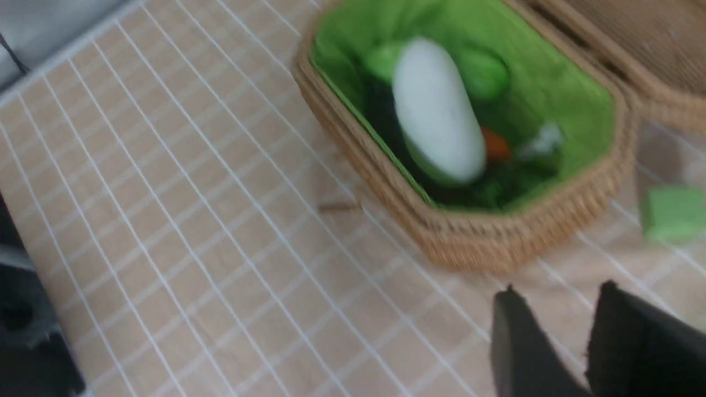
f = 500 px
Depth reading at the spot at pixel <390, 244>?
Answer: 46.0 cm.
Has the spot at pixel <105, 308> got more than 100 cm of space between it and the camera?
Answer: No.
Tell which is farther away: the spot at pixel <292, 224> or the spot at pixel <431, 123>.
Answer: The spot at pixel <292, 224>.
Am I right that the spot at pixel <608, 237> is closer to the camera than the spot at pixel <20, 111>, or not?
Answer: Yes.
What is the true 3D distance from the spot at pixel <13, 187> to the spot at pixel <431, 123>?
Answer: 55.4 cm.
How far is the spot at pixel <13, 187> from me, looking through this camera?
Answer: 62.7 cm.
